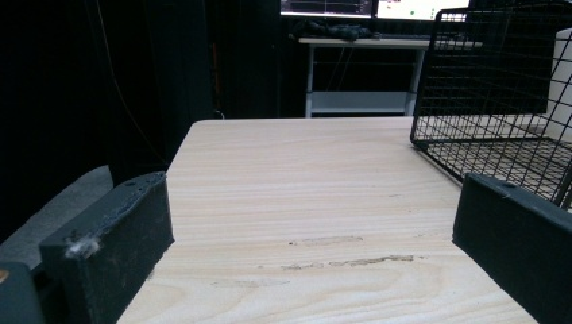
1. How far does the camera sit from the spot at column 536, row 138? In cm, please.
42.3 centimetres
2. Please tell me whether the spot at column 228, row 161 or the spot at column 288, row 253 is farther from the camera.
The spot at column 228, row 161
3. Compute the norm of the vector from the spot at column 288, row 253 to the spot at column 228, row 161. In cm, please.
17.3 centimetres
